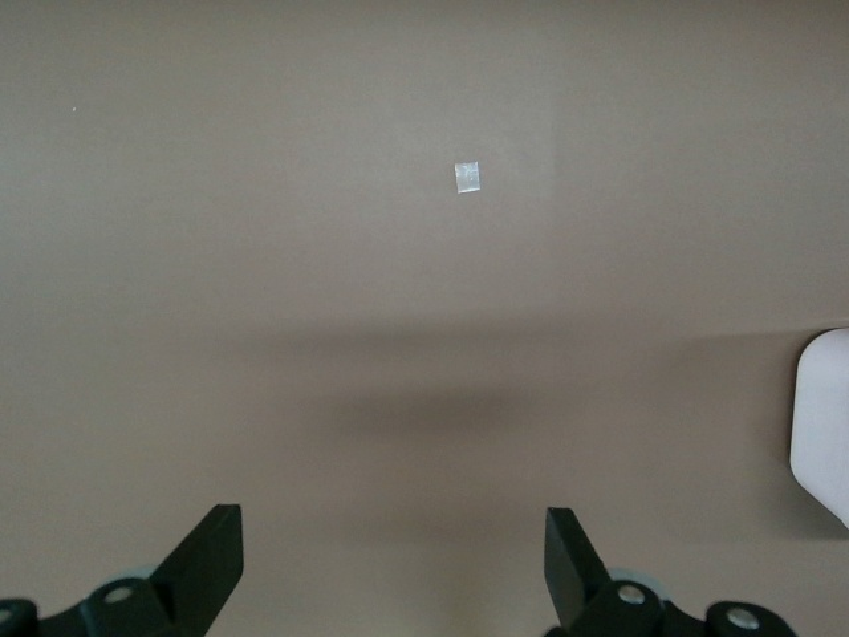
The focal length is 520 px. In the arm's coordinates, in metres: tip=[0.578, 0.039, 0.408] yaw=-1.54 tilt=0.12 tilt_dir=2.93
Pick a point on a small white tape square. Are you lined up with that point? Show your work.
Small white tape square: at (467, 173)
Where the gripper would land: (430, 304)
Error right in the picture ≈ 0.041 m
Error up in the picture ≈ 0.138 m
Picture right, in the arm's axes = (cos(yaw), sin(yaw)) = (cos(-1.54), sin(-1.54)) = (0.031, -1.000)
Picture up, in the arm's axes = (-sin(yaw), cos(yaw)) = (1.000, 0.031)
Move = error right × picture right + error up × picture up = 0.041 × (0.031, -1.000) + 0.138 × (1.000, 0.031) = (0.139, -0.037) m
Goal = tip + move = (0.578, 0.039) + (0.139, -0.037) = (0.717, 0.002) m
Distance to move = √(0.139² + (-0.037)²) = 0.144 m
Lined up (within 0.02 m)? 0.144 ≥ 0.02, so no
